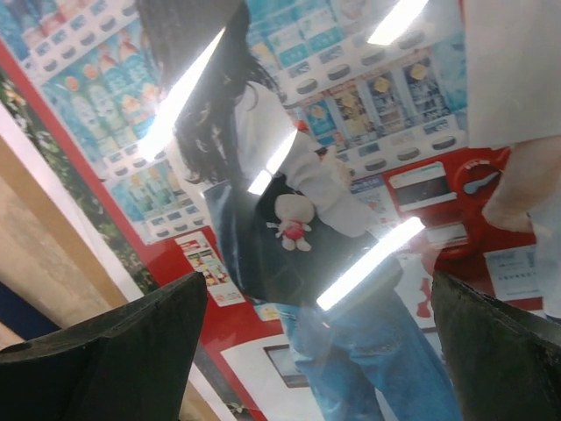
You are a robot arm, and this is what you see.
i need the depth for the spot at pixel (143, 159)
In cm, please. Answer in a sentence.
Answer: The depth of the spot at pixel (143, 159) is 17.2 centimetres.
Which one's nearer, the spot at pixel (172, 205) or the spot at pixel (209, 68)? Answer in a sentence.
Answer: Checking the spot at pixel (172, 205) against the spot at pixel (209, 68), the one with less depth is the spot at pixel (209, 68).
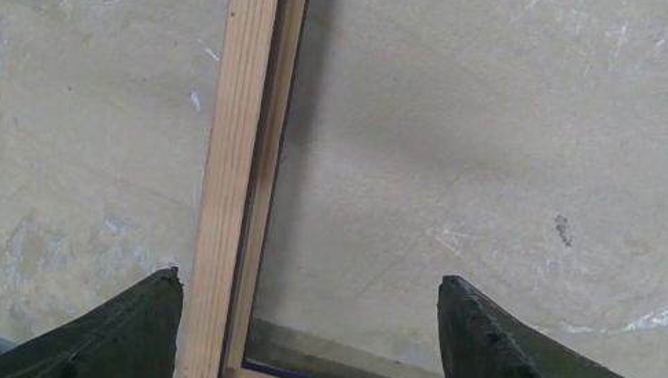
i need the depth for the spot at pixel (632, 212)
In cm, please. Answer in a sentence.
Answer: The depth of the spot at pixel (632, 212) is 20.8 centimetres.
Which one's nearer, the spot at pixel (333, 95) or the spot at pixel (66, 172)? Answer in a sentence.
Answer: Checking the spot at pixel (333, 95) against the spot at pixel (66, 172), the one with less depth is the spot at pixel (333, 95).
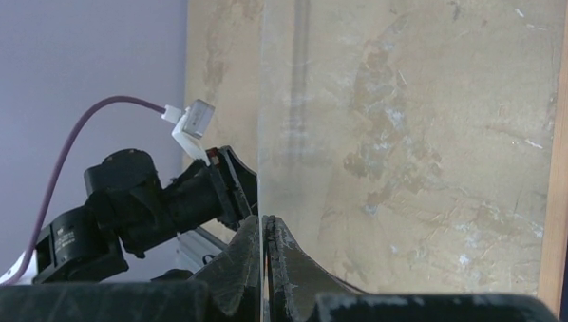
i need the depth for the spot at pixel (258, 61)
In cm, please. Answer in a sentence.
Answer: The depth of the spot at pixel (258, 61) is 62.0 centimetres.
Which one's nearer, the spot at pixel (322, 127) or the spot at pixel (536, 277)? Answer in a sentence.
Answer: Checking the spot at pixel (322, 127) against the spot at pixel (536, 277), the one with less depth is the spot at pixel (536, 277).
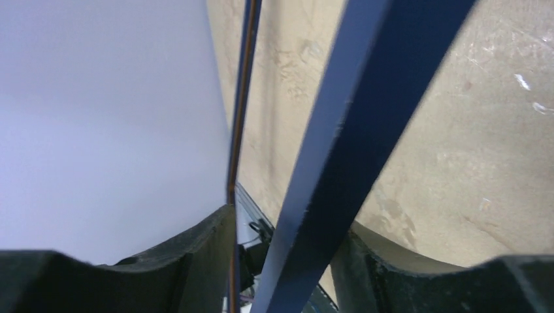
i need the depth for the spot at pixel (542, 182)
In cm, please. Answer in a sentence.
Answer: The depth of the spot at pixel (542, 182) is 13.9 centimetres.
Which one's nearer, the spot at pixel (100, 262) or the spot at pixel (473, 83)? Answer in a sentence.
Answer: Checking the spot at pixel (100, 262) against the spot at pixel (473, 83), the one with less depth is the spot at pixel (473, 83).
